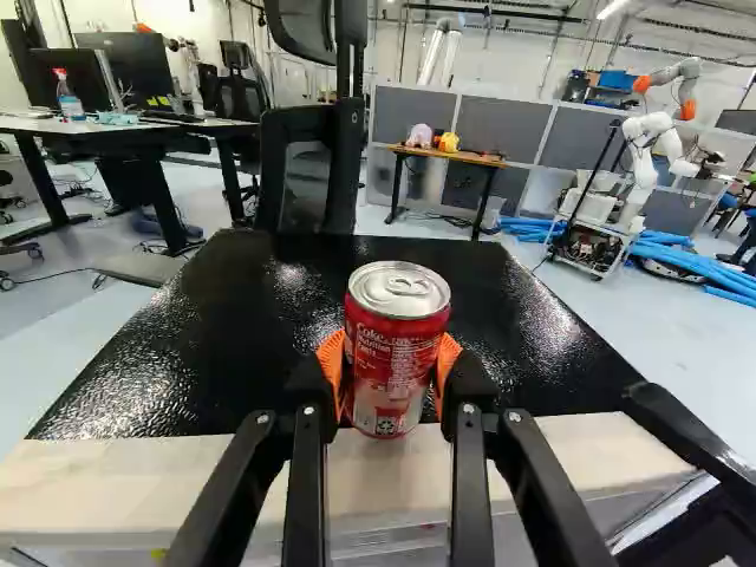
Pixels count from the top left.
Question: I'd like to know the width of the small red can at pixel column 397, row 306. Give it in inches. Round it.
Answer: 2 inches

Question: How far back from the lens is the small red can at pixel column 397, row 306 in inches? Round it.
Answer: 5 inches

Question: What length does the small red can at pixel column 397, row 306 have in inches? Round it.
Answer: 4 inches

